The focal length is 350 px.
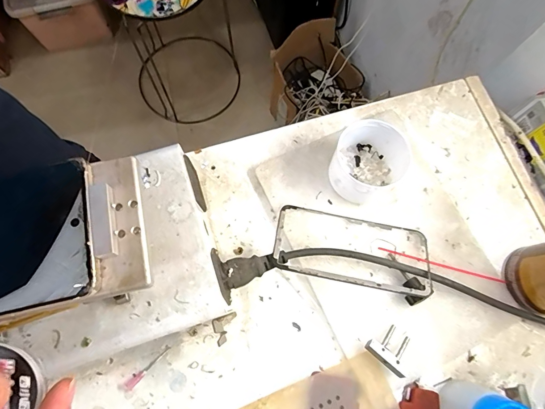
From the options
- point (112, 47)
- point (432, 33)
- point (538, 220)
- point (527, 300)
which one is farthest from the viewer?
point (112, 47)

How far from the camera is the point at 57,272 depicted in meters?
0.17

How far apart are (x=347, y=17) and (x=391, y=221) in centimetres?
97.1

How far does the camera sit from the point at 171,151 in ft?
0.89

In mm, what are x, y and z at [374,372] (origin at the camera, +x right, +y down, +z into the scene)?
(87, 144, 299)

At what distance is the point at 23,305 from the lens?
0.17 meters

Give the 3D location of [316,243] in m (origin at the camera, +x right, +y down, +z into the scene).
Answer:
(0.042, 0.037, 0.328)

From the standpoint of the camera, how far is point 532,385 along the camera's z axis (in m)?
0.30

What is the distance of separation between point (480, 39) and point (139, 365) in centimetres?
69.4

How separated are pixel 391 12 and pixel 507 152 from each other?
659 mm

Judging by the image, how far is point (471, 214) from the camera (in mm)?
348

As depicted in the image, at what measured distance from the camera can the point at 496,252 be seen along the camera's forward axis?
0.34 metres

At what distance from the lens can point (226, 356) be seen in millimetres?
307

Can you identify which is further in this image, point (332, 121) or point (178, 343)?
point (332, 121)

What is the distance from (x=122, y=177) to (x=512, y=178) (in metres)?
0.37

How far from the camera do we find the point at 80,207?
0.18 metres

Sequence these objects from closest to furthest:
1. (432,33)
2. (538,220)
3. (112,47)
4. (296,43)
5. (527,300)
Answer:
1. (527,300)
2. (538,220)
3. (432,33)
4. (296,43)
5. (112,47)

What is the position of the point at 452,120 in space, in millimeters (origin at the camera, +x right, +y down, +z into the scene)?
(194, -91, 376)

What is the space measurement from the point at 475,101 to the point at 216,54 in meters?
1.06

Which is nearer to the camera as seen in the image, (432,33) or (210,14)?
(432,33)

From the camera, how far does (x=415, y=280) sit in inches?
12.21

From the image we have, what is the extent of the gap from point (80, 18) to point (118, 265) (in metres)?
1.25
